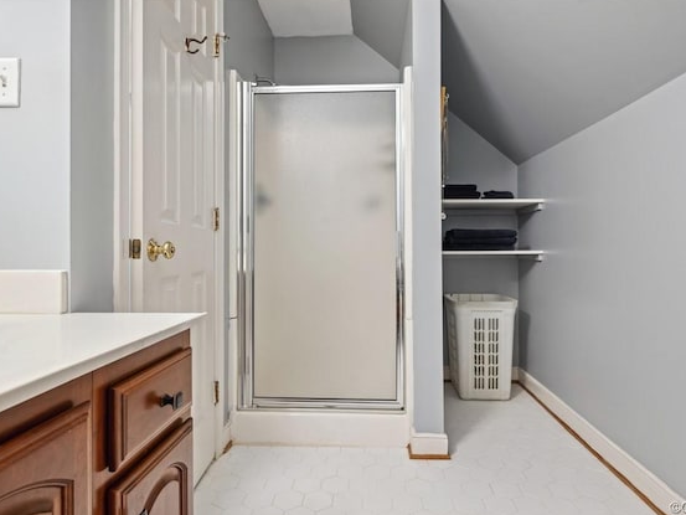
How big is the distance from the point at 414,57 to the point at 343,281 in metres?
1.10

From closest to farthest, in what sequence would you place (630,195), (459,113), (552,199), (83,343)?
(83,343), (630,195), (552,199), (459,113)

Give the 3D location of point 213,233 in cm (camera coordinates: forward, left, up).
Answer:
(190, 57, 10)

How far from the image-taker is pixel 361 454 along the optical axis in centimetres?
194

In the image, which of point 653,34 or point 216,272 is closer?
point 653,34

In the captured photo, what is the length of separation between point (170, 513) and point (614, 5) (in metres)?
1.95

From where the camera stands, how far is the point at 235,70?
7.03ft

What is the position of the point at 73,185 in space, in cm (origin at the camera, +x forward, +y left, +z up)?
(103, 64, 17)

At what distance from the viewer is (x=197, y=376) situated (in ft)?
5.63

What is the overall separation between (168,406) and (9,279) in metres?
0.50

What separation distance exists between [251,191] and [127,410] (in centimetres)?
153

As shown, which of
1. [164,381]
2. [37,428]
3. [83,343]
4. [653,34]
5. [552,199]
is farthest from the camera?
[552,199]

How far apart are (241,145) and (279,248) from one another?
0.54m

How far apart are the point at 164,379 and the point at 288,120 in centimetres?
156

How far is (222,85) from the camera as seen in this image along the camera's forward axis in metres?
1.98

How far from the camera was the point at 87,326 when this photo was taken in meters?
0.83

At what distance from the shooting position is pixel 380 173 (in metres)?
2.04

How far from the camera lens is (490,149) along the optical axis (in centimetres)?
305

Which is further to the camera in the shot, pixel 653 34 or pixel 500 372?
pixel 500 372

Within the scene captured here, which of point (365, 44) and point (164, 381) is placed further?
point (365, 44)

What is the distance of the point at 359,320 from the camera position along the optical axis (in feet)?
6.79

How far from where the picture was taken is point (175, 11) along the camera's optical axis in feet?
5.02

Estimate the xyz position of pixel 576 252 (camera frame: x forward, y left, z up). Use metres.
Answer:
(2.13, -1.18, 0.03)
